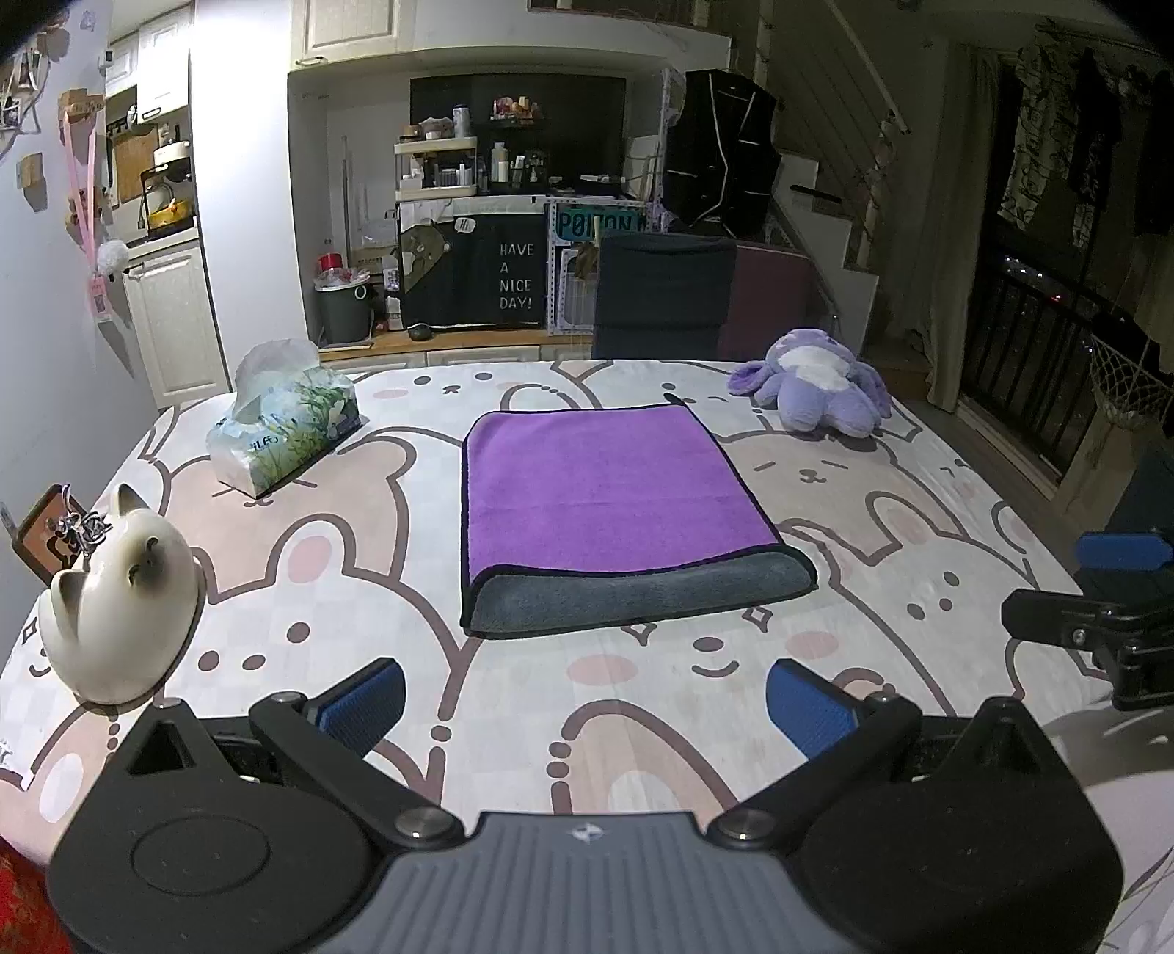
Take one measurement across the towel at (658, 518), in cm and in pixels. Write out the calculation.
Actual size ≈ 29.6 cm
Endpoints: (461, 526), (766, 515)
Size in the image = √((766 - 461)² + (526 - 515)²) = 305 px
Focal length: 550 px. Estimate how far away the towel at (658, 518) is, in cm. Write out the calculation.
Distance from the camera = focal length · actual size / size in the image = 550 · 29.6 / 305 = 53.4 cm
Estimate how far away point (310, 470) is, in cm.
55.4
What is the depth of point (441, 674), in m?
0.372
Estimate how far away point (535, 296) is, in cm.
214.2
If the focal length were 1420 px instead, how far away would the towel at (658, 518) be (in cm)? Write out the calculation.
Distance from the camera = focal length · actual size / size in the image = 1420 · 29.6 / 305 = 137.8 cm
